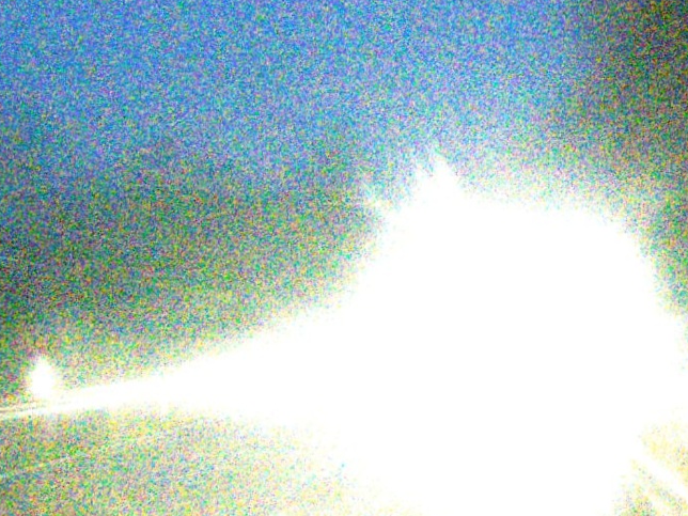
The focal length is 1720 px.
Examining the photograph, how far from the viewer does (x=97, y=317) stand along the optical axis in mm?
25083

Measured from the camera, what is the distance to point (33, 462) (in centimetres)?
2136

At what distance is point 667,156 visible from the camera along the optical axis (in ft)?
173

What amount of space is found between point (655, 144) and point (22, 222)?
34.2m

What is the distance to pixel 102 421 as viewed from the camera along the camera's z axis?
25.0 metres

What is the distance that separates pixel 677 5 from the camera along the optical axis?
103 feet

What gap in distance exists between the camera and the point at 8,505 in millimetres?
16198

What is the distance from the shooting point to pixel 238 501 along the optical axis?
16.9m

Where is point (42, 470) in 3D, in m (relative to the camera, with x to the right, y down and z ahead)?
(-3.52, 2.39, 20.65)

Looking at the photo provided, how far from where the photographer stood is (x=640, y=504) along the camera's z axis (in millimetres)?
16895

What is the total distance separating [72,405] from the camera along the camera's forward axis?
2487 centimetres

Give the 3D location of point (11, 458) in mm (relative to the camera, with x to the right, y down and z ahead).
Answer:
(-4275, 2485, 22770)

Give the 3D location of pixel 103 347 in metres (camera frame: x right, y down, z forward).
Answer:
(-3.41, 1.23, 25.06)
